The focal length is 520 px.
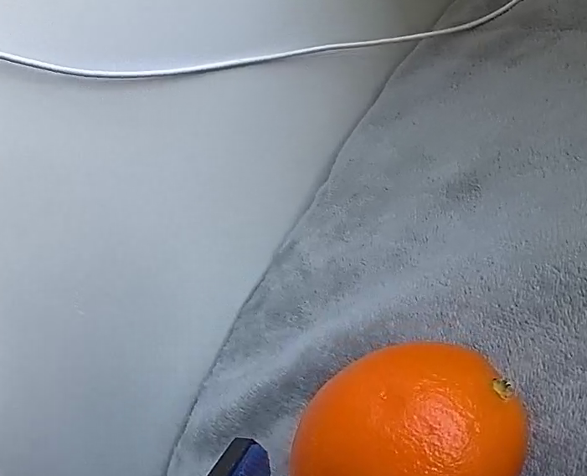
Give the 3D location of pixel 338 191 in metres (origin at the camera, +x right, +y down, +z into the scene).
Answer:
(0.022, -0.023, 0.255)

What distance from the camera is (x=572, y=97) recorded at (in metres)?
0.179

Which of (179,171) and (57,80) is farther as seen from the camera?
(179,171)

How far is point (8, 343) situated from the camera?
0.225 metres

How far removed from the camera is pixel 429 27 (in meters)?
0.274

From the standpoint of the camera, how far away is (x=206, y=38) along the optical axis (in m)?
0.229

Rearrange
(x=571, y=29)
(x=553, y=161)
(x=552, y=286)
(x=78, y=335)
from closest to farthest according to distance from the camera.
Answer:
(x=552, y=286) → (x=553, y=161) → (x=571, y=29) → (x=78, y=335)

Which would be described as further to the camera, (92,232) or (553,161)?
(92,232)

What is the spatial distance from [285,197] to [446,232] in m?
0.104

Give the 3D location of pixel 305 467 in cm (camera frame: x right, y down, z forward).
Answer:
(0.1, 6.0, 12.7)

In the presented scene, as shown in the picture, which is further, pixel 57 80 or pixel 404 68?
pixel 404 68

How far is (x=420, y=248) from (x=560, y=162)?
6.4 cm

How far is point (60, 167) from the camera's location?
217 mm

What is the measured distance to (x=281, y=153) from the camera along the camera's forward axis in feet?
0.872

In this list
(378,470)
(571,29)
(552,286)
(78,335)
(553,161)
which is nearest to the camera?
(378,470)

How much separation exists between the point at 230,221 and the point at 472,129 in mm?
127

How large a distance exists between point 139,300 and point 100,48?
0.122m

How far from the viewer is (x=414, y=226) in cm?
20.8

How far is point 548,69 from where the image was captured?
0.194 meters

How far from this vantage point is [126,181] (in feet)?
0.767

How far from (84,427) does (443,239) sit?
8.34 inches

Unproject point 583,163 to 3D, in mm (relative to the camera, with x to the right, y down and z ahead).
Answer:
(101, -30, 163)
